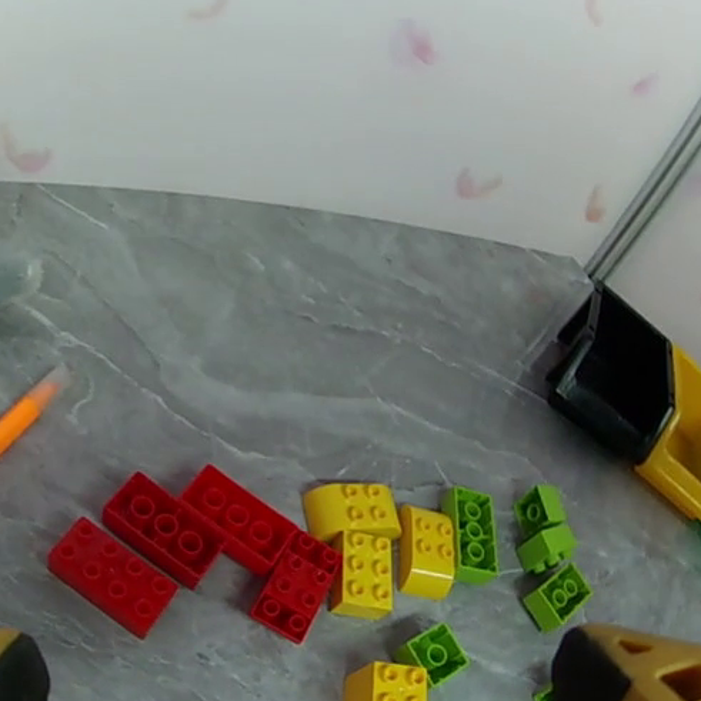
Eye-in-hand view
> To push the small yellow brick seen at x=429, y=533 toward the orange pen seen at x=27, y=409, which side of the small yellow brick seen at x=429, y=533 does my hand go on, left or right, from the camera's view?
right
> In this photo, which way should my eyes move to go from the small yellow brick seen at x=429, y=533 to the orange pen seen at x=27, y=409, right or left?
left
